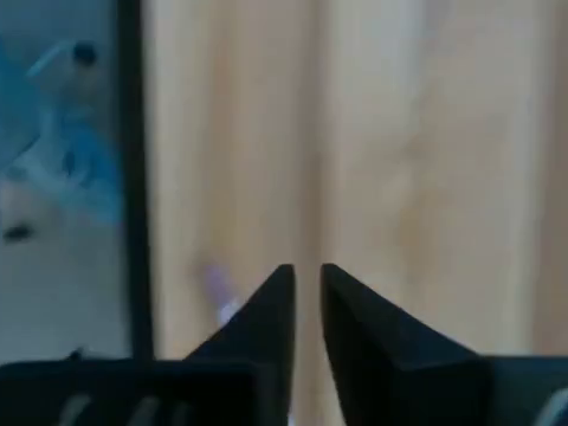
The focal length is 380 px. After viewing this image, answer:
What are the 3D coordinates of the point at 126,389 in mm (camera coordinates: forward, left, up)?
(35, 15, -16)

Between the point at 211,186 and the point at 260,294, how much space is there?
122 millimetres

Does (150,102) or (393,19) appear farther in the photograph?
(150,102)

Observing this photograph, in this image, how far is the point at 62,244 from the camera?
28.29 inches

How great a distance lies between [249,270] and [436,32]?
13.9cm

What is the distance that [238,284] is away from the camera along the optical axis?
7.74 inches

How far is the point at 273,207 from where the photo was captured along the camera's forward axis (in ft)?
0.629

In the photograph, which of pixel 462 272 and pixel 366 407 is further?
pixel 462 272

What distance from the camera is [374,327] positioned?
0.069 m

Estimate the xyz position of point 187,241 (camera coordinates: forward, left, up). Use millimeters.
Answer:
(199, 50, -15)

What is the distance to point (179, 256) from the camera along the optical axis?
0.200 metres

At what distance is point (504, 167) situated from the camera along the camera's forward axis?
0.546 ft

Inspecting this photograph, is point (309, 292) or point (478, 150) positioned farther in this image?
point (309, 292)

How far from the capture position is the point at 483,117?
16.6cm

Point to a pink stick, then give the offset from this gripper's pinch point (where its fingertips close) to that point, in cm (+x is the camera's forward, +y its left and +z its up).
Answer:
(217, 288), offset (9.0, 4.3, -2.0)

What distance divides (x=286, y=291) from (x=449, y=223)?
11.9 centimetres

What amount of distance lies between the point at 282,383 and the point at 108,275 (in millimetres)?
737

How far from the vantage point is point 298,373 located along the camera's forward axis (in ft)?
0.645
